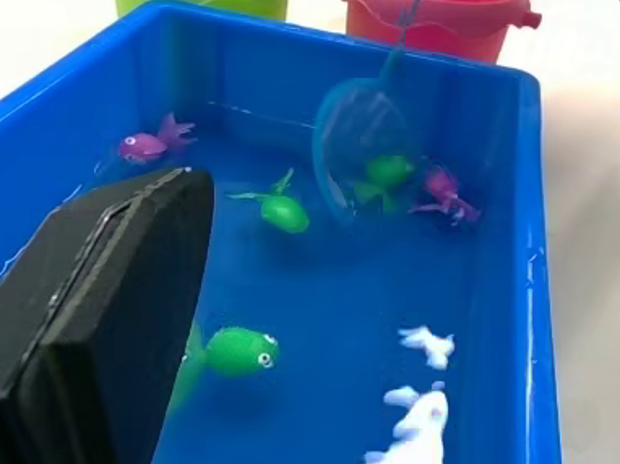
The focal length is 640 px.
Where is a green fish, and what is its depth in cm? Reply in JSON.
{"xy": [237, 351], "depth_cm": 18.6}
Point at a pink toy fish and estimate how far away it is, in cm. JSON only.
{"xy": [140, 148], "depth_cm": 27.6}
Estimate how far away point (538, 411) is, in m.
0.108
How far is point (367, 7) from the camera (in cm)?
32.3
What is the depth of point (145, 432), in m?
0.068
